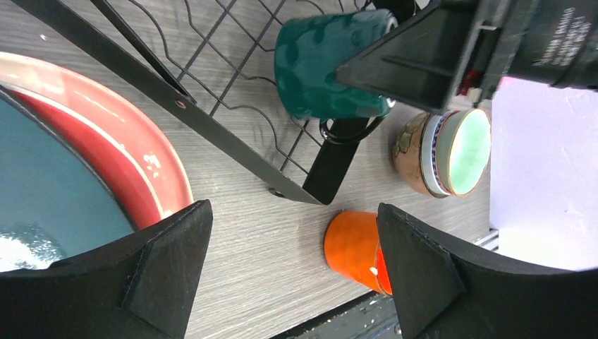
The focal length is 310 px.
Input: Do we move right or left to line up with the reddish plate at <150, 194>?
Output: Left
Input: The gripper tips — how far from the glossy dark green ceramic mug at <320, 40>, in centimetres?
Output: 14 cm
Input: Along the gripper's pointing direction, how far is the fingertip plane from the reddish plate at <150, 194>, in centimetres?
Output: 3 cm
